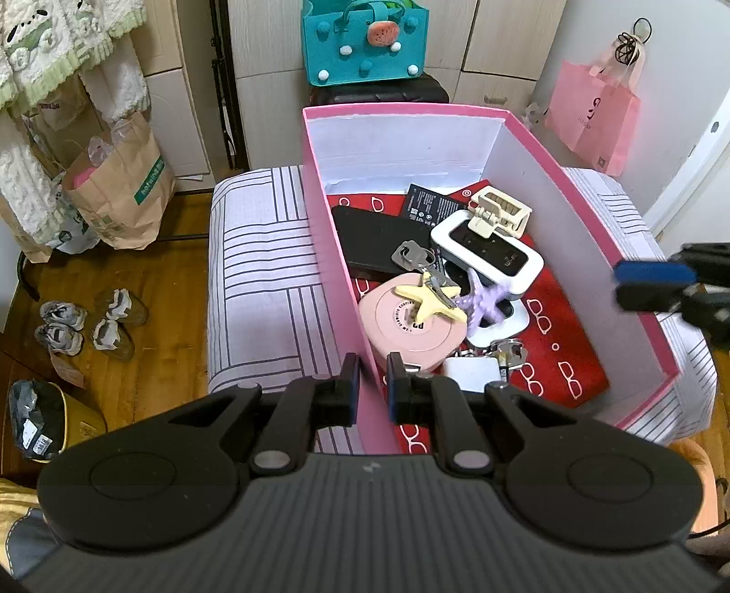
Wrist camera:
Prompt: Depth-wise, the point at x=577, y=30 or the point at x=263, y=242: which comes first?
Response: point at x=263, y=242

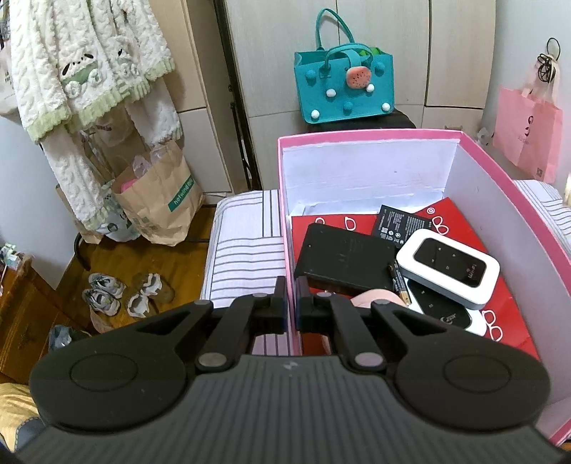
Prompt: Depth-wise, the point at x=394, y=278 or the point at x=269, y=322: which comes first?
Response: point at x=269, y=322

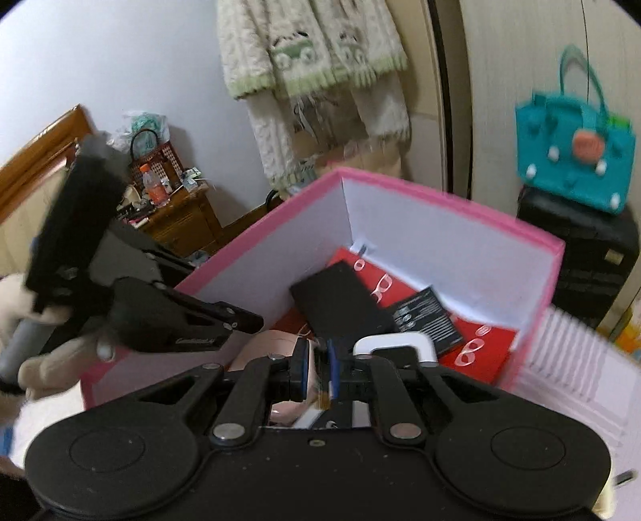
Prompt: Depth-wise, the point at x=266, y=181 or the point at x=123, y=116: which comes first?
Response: point at x=123, y=116

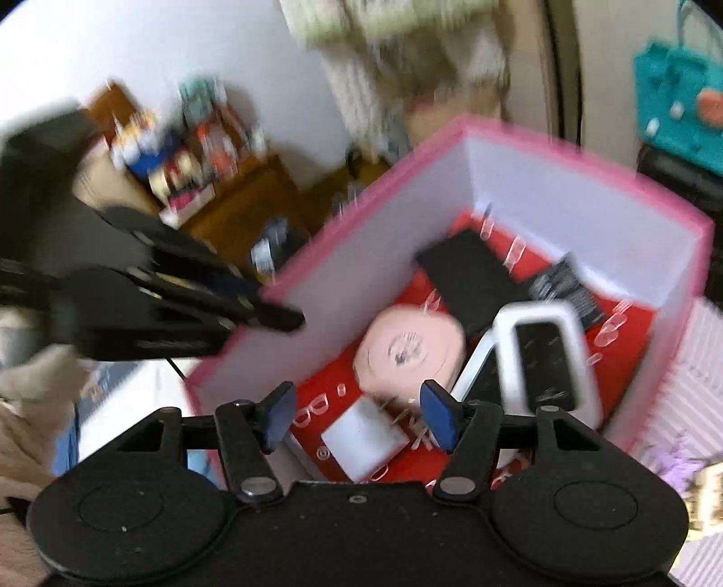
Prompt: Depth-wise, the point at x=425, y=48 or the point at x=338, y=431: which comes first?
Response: point at x=338, y=431

